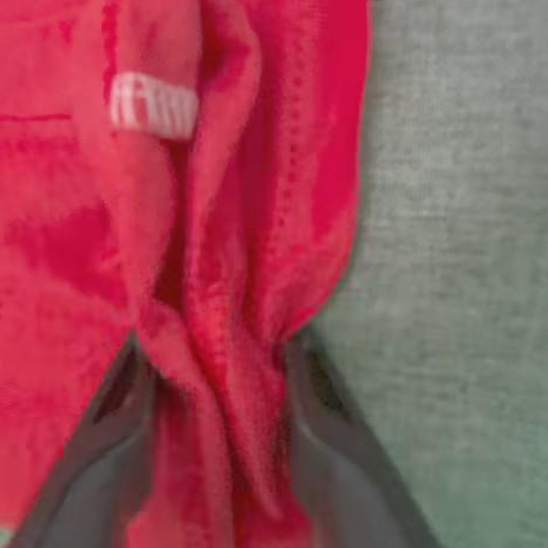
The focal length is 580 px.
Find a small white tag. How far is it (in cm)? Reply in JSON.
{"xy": [154, 109], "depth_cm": 8.1}
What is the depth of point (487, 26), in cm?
8.4
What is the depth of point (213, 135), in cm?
8.5
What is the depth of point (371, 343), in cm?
9.0
